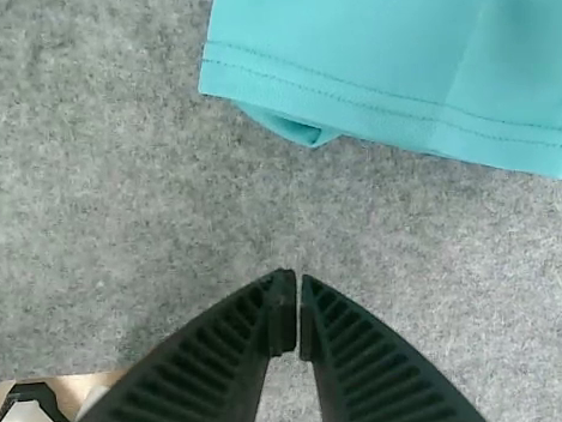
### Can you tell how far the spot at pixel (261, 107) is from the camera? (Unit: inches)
Approximately 7.2 in.

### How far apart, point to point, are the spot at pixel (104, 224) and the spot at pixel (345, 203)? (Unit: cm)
Approximately 10.4 cm.

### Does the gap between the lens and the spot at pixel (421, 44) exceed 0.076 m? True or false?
True.

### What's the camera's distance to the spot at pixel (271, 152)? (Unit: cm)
Approximately 23.3 cm.

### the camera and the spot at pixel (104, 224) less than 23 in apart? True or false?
True.

